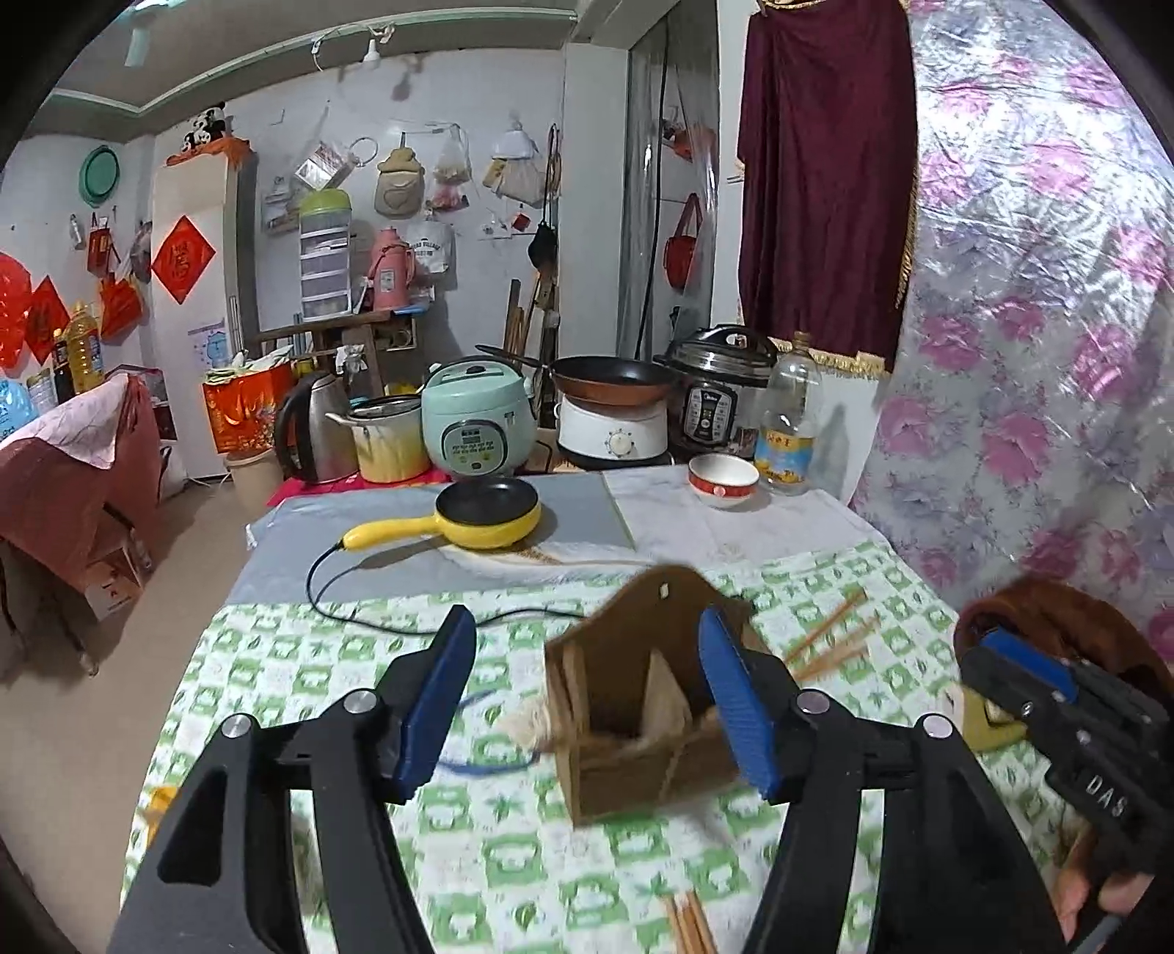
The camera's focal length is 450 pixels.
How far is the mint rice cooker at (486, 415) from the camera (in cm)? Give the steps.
Actual size ≈ 20.1 cm
Opposite edges: (422, 422), (531, 411)
Apparent size = √((531 − 422)² + (422 − 411)²) = 110 px
Distance from the camera = focal length × actual size ÷ apparent size = 450 × 20.1 ÷ 110 = 82.2 cm
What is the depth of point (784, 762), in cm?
6.6
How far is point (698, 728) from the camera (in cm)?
24.4
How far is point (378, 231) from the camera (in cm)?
175.6
